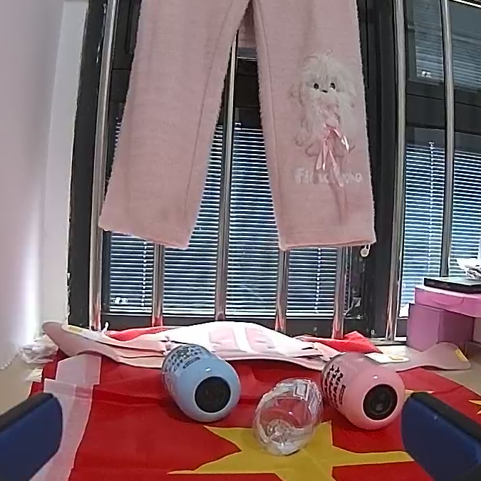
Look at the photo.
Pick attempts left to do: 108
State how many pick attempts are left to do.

108 pick attempts

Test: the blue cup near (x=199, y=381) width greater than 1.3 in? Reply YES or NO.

YES

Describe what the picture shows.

Fuzzy pink trousers hang in front of a barred window, above a red cloth with a yellow star on which a blue cup-like container, a pink one and a clear plastic-looking object lie, with two dark blue gripper jaws at the edges.

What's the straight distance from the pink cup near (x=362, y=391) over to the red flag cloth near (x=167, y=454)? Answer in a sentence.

The estimated distance from the red flag cloth near (x=167, y=454) to the pink cup near (x=362, y=391) is 9.2 in.

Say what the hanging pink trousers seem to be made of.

Soft, fuzzy fabric

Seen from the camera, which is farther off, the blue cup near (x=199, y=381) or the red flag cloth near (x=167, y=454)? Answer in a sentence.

Between the blue cup near (x=199, y=381) and the red flag cloth near (x=167, y=454), the object deeper in the scene is the blue cup.

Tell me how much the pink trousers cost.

I can't tell the price of the trousers from a photo.

